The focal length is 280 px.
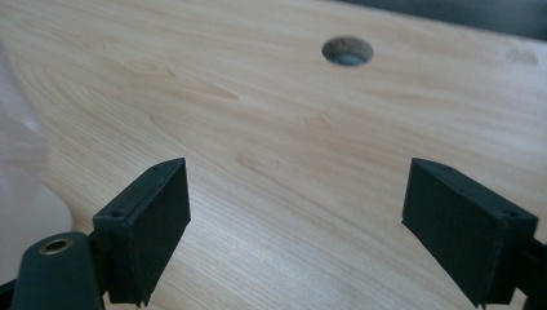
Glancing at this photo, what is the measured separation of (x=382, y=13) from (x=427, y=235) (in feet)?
0.984

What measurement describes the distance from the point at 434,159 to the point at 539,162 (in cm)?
7.0

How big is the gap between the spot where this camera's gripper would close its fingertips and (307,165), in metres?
0.089

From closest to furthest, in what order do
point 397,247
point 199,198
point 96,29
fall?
1. point 397,247
2. point 199,198
3. point 96,29

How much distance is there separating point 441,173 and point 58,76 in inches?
13.17

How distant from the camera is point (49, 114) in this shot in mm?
244

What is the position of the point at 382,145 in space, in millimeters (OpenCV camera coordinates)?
(82, -8, 207)

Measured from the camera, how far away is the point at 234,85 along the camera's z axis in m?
0.253

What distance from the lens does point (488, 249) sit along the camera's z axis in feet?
0.218

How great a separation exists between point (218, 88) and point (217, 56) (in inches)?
1.93

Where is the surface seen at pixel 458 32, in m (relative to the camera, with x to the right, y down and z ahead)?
(0.190, -0.125, 0.283)

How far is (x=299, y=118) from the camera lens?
0.227 meters

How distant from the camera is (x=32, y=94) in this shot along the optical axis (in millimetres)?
261

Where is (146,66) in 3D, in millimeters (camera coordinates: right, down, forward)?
(-125, -89, 278)

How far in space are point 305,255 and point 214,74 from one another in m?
0.184

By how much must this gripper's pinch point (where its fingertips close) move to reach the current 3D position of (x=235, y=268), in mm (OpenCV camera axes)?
(-30, 57, 49)

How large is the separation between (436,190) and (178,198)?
0.079 m

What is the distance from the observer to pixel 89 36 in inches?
12.36

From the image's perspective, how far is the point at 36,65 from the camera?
287mm

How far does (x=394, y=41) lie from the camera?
28.0 cm

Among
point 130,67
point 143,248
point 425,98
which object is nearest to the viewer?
point 143,248

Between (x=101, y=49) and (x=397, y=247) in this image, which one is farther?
(x=101, y=49)

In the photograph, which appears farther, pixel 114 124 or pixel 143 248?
pixel 114 124

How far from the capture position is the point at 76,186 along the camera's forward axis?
0.655 ft

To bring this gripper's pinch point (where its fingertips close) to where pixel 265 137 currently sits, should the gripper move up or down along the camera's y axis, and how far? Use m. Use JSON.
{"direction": "up", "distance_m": 0.022}

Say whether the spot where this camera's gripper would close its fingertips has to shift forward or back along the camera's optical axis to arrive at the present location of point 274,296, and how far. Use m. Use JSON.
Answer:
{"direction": "forward", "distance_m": 0.040}
